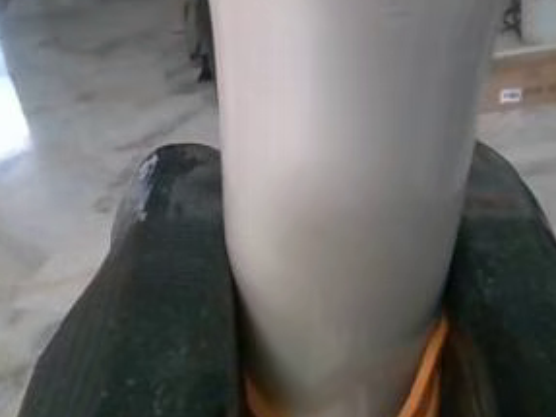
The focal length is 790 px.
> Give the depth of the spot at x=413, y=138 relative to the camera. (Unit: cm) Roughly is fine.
About 6 centimeters from the camera.
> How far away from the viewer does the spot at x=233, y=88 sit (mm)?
I'd say 60 millimeters.
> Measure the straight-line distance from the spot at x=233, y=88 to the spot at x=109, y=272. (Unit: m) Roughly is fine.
It's about 0.02 meters.
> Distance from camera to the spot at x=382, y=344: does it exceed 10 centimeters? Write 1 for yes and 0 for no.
0
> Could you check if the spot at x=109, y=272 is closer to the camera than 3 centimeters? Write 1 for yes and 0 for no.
0
